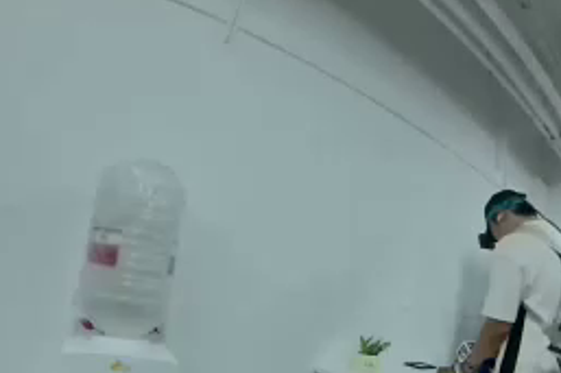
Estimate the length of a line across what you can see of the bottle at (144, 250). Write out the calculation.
True size ≈ 24.1 cm
Edges: (89, 241), (175, 256)
Size in the image = √((175 - 89)² + (256 - 241)²) = 87 px
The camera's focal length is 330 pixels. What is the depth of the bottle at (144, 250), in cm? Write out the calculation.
Distance = focal length · true size / size in the image = 330 · 24.1 / 87 = 91.4 cm
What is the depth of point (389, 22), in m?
1.871
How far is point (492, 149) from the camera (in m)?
2.442
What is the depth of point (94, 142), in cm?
102.8
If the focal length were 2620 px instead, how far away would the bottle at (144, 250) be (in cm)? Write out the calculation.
Distance = focal length · true size / size in the image = 2620 · 24.1 / 87 = 725.8 cm
